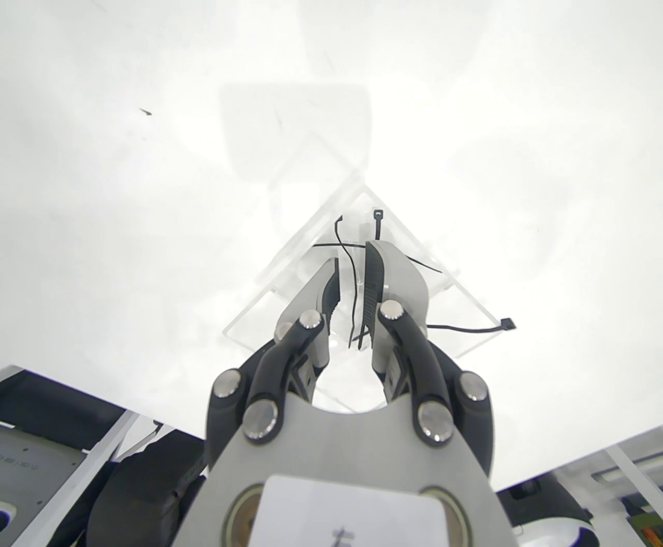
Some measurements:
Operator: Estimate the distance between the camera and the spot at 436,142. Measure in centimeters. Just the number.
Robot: 11.1
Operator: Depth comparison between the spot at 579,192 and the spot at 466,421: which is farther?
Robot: spot at 579,192
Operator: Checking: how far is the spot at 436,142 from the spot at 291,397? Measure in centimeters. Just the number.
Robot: 12.0
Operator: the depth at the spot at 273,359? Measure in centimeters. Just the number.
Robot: 7.2
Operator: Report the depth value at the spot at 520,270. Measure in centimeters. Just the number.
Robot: 14.3
